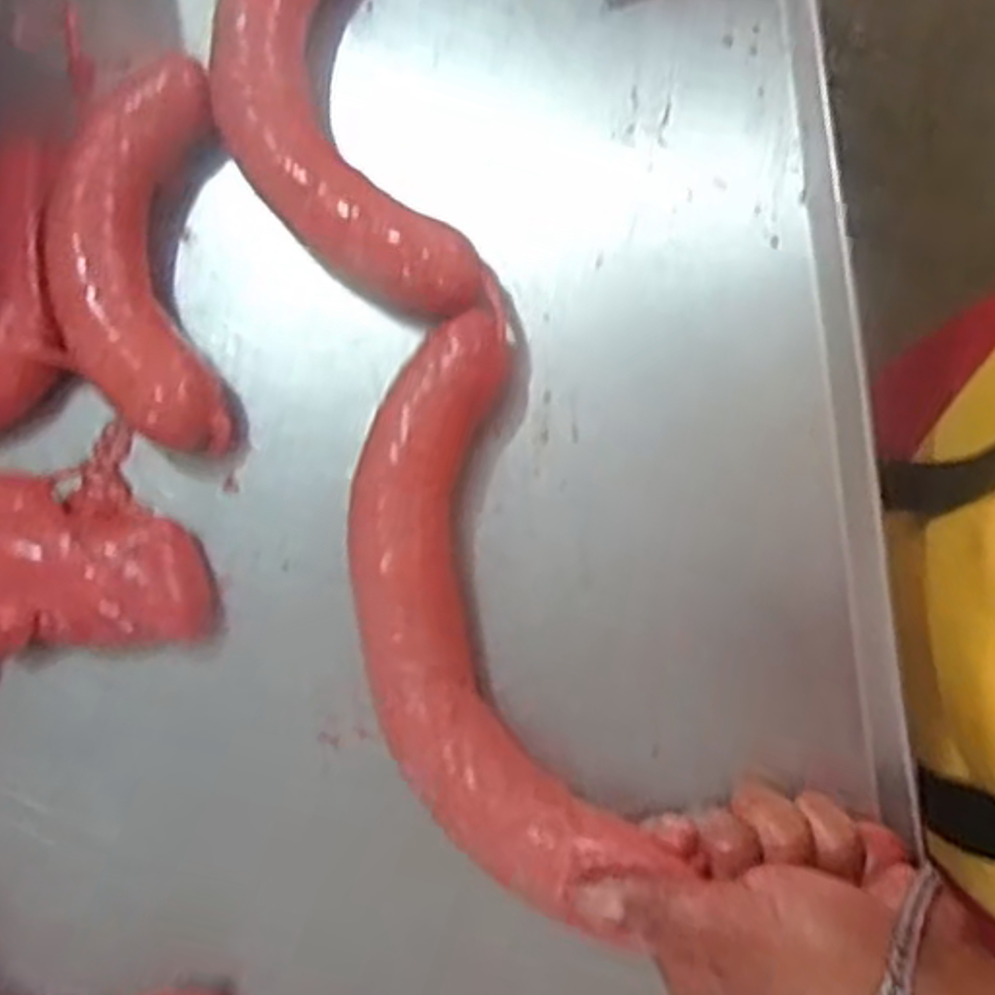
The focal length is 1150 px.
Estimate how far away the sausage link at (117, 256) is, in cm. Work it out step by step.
Endpoints: (134, 70), (170, 454)
True span ≈ 16.7 cm
Span in the image = √((170 − 134)² + (454 − 70)²) = 386 px
Distance from the camera = focal length × true span / span in the image = 1150 × 16.7 / 386 = 49.8 cm
